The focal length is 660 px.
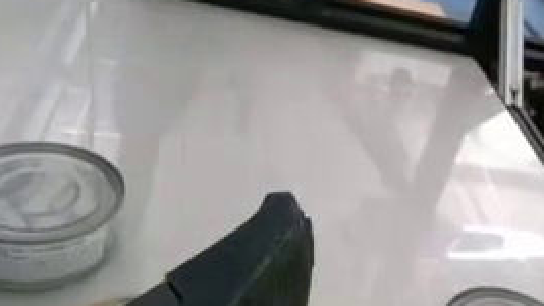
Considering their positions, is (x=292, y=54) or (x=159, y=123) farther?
(x=292, y=54)

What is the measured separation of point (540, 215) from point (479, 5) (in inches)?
12.92

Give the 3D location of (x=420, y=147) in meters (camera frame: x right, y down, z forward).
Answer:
(0.129, -0.004, 0.560)

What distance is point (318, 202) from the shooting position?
466mm

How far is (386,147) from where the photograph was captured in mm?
548

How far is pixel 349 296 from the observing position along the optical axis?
393mm

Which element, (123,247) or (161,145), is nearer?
(123,247)

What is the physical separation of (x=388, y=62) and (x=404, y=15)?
4.66 inches

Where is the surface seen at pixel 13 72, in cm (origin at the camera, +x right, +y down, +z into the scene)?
(-19.0, -6.1, 53.3)

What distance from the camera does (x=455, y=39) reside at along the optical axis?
76.3cm

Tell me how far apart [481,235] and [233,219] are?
180 millimetres

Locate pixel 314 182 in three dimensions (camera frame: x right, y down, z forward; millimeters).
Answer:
(32, 21, 485)

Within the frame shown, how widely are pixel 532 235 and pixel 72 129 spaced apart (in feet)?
1.12

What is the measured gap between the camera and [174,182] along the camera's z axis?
0.46 meters

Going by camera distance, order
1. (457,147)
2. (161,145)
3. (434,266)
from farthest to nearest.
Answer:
(457,147) > (161,145) > (434,266)

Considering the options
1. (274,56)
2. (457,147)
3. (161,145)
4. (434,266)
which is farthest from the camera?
(274,56)

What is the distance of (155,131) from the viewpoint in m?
0.50

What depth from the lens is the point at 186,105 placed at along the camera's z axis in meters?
0.54

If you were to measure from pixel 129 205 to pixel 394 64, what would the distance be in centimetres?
37.1

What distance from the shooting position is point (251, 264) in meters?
0.08

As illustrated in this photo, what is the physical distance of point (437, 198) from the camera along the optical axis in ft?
1.63

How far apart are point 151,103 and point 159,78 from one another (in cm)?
4.2
